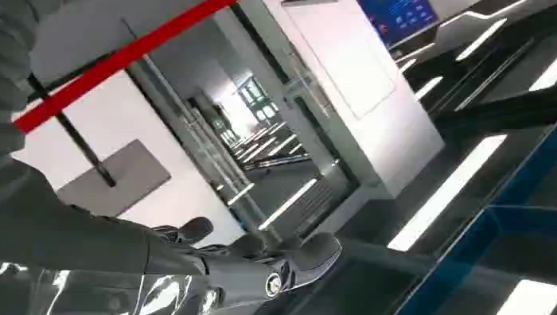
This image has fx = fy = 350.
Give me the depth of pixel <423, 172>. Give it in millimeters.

I'd estimate 3533 millimeters.

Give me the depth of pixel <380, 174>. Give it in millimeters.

I'd estimate 3455 millimeters.

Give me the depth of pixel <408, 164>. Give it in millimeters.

I'd estimate 3608 millimeters.

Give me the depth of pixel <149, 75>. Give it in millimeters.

I'd estimate 3154 millimeters.

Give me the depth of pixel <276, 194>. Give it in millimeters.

I'd estimate 3674 millimeters.

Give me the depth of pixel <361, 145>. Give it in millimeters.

I'd estimate 3371 millimeters.

